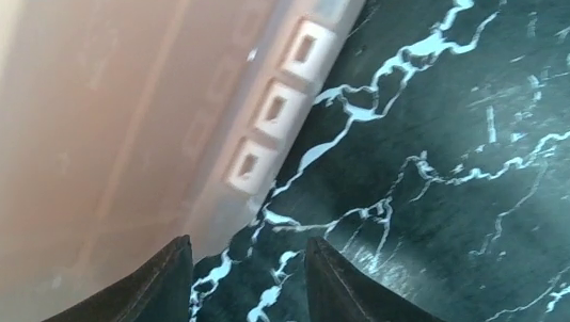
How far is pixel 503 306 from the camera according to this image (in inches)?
9.01

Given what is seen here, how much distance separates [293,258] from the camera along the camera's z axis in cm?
26.2

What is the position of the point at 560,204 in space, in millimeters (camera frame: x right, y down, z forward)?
(127, 20, 220)

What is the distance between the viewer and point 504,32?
226mm

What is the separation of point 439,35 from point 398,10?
24 mm

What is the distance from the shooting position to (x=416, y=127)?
0.240 metres

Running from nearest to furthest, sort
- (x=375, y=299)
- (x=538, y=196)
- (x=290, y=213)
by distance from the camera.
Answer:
(x=375, y=299) < (x=538, y=196) < (x=290, y=213)

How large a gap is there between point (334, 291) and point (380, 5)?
0.185 metres

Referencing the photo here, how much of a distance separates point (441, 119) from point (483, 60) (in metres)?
0.033

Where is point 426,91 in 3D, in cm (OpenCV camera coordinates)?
(7.0, -3.4, 23.8)

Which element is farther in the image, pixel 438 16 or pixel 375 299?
pixel 438 16

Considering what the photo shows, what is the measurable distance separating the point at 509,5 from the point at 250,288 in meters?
0.199

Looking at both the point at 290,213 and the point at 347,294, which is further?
the point at 290,213

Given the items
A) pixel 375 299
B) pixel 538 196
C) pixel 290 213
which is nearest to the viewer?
pixel 375 299

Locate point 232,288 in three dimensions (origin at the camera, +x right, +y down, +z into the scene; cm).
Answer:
(-3.2, 7.7, 27.5)

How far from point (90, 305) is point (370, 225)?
7.20 inches

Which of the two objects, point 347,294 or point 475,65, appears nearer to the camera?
point 347,294

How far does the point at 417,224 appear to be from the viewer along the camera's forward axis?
0.789 feet

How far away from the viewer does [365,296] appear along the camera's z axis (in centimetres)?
9.3

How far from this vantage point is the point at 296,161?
26.0 centimetres

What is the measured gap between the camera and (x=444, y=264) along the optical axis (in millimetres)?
237

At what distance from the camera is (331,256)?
12.0 centimetres
